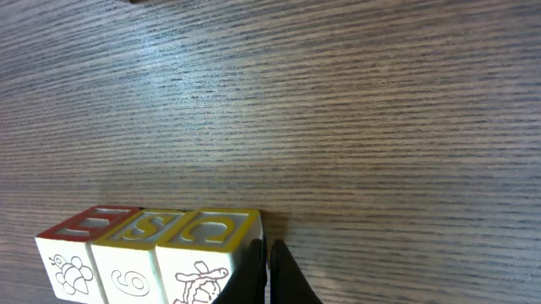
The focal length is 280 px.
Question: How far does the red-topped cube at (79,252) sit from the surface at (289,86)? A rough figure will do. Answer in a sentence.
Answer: The segment joining the surface at (289,86) and the red-topped cube at (79,252) has a length of 101 mm.

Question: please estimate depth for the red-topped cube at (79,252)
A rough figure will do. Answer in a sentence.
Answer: The red-topped cube at (79,252) appears at a camera distance of 105 mm.

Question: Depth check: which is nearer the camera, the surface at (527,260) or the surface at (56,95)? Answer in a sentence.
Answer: Out of the surface at (527,260) and the surface at (56,95), closest to the camera is the surface at (527,260).

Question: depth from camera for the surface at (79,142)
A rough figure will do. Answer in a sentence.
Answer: The estimated depth of the surface at (79,142) from the camera is 131 mm.

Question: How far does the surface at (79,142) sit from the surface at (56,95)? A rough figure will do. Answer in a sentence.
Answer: The surface at (56,95) and the surface at (79,142) sit about 23 mm from each other.

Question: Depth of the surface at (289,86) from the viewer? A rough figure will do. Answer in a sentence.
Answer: From where the picture was taken, the surface at (289,86) is about 95 mm away.

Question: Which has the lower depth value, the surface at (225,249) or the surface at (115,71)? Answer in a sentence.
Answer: For the surface at (225,249) versus the surface at (115,71), closer to the camera is the surface at (225,249).

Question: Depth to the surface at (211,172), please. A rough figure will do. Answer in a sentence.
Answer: Seen from the camera, the surface at (211,172) lies at a depth of 114 mm.

